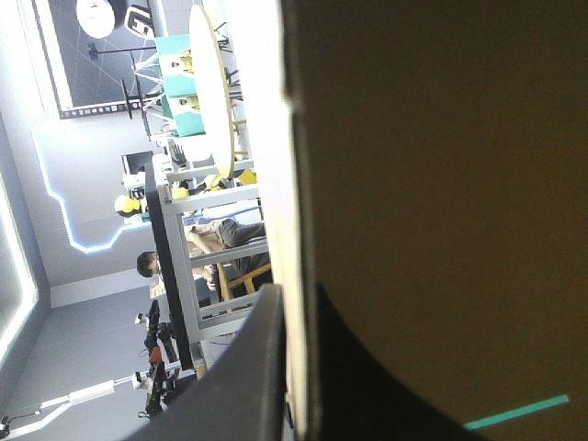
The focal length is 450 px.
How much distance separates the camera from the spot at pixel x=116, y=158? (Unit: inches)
Somewhere near 166.2 in.
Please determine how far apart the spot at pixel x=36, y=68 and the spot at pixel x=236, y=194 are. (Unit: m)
3.233 m
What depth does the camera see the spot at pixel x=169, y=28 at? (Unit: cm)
Approximately 424.4 cm.
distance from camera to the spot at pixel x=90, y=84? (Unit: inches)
Approximately 160.4 in.
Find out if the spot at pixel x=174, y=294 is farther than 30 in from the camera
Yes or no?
yes
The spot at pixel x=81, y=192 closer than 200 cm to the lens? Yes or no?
no
